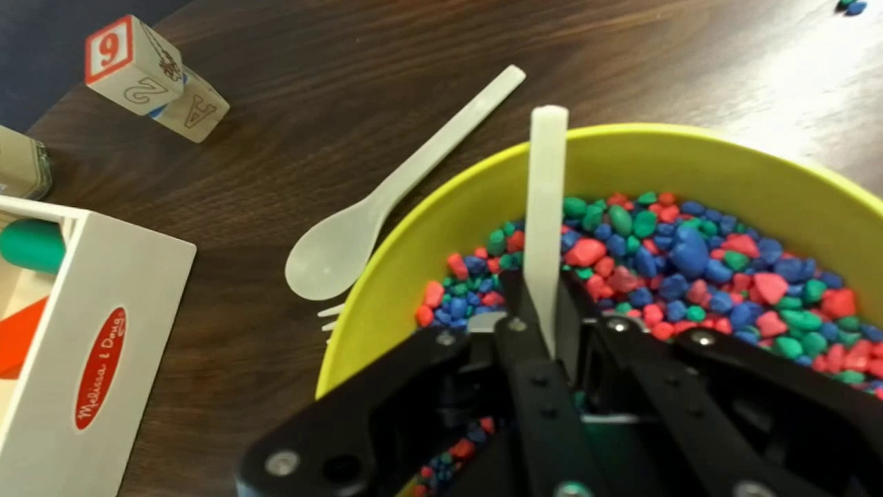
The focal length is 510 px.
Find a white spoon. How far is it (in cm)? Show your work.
Location: (545, 193)
Edge pixels: (524, 229), (560, 231)
Apparent size = sqrt((560 - 524)**2 + (231 - 229)**2) = 36 px
True size ~ 1.1 cm
Depth = focal length * true size / apparent size = 510 * 1.1 / 36 = 15.6 cm
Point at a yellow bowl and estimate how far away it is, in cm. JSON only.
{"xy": [655, 159], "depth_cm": 17.3}
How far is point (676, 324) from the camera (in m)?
0.17
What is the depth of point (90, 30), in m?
1.06
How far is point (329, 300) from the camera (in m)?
0.24
